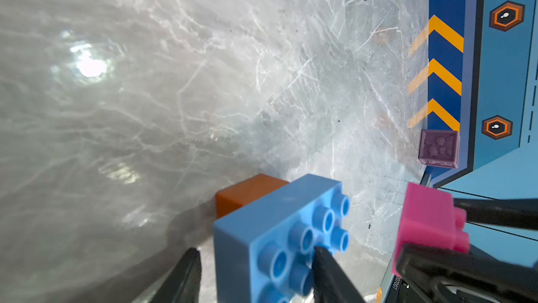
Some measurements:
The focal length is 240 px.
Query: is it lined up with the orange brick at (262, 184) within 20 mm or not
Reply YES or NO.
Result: YES
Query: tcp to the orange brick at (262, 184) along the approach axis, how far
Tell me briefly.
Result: About 31 mm, forward only.
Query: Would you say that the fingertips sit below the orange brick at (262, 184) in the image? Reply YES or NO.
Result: YES.
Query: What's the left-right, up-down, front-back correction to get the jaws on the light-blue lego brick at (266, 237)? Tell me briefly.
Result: Move the gripper 3 mm to the right, 22 mm up and 8 mm back.
